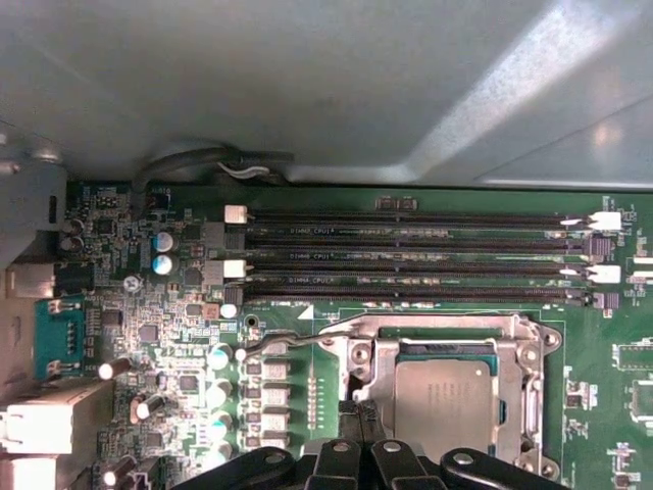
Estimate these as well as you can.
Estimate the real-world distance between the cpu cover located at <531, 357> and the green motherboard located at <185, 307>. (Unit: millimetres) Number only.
145
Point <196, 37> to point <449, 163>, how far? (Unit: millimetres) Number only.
90
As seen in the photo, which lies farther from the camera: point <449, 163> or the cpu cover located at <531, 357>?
cpu cover located at <531, 357>
